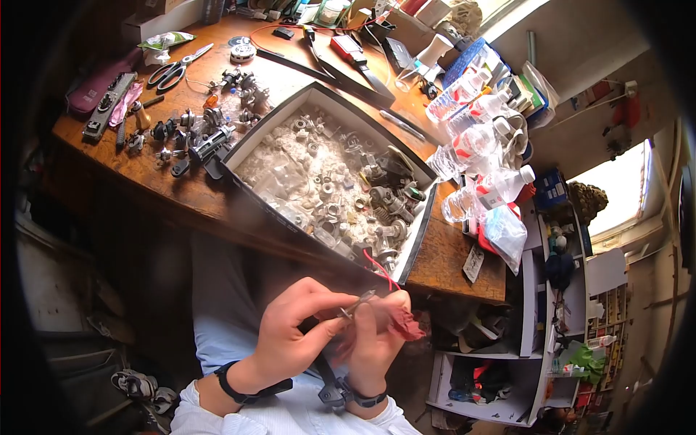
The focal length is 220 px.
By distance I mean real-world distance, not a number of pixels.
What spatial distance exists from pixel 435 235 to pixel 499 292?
12.69 inches

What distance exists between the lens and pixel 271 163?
0.335 m

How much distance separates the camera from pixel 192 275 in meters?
0.424

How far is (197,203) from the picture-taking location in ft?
0.879

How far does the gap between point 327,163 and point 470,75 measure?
1.506 ft

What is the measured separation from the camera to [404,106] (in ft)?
1.814

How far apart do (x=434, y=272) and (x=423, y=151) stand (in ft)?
0.984

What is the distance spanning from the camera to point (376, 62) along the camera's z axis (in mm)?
566

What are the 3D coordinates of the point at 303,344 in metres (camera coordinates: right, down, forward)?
(-0.052, 0.123, 0.188)

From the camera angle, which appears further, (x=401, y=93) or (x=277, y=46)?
(x=401, y=93)

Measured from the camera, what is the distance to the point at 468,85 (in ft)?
1.532

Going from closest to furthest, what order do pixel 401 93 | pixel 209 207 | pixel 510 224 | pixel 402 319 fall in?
pixel 402 319
pixel 209 207
pixel 510 224
pixel 401 93

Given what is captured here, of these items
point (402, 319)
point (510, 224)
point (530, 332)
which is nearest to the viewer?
point (402, 319)

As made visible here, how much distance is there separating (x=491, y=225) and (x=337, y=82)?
0.504m

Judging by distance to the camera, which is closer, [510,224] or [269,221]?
[269,221]

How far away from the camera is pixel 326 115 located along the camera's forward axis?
40.1 centimetres

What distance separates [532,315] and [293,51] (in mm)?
1466

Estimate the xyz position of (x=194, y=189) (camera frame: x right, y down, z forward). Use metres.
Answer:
(-0.244, -0.043, 0.268)

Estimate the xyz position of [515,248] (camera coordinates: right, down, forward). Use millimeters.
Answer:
(448, 88, 513)

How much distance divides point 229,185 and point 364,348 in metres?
0.288

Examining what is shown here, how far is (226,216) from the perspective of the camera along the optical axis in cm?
28.9

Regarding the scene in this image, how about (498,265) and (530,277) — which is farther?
(530,277)

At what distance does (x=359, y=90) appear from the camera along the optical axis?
1.531 feet
